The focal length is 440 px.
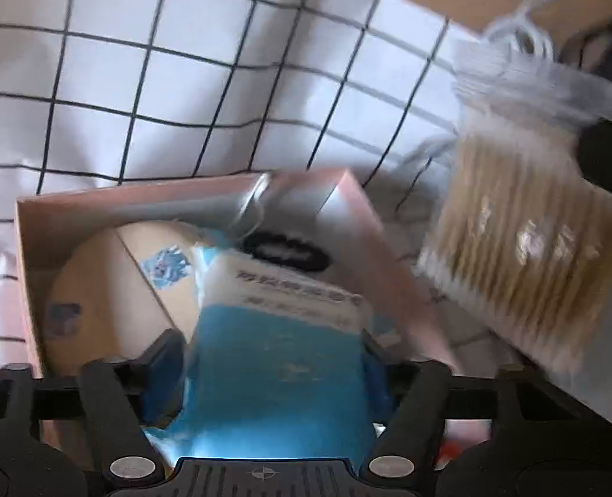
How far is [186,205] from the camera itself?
0.750ft

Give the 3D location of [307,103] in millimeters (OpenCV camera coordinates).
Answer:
(2, -87, 255)

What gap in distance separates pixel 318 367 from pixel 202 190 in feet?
0.444

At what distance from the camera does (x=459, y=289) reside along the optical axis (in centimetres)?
15.8

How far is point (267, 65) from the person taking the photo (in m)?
0.215

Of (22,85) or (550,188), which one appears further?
(22,85)

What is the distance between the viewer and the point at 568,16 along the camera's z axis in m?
0.256

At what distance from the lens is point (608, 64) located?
0.229m

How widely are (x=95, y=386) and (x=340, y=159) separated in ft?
0.769

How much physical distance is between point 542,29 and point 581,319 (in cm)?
24.2

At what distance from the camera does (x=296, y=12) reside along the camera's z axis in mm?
206

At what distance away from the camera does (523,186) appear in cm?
13.7

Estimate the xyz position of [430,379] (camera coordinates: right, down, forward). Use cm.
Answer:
(2.8, 2.9, 9.2)

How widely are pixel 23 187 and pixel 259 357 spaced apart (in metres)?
0.162

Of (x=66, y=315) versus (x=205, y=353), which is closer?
(x=205, y=353)

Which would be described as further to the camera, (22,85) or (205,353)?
(22,85)

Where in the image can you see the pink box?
(26,258)

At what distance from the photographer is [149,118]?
20.7 cm
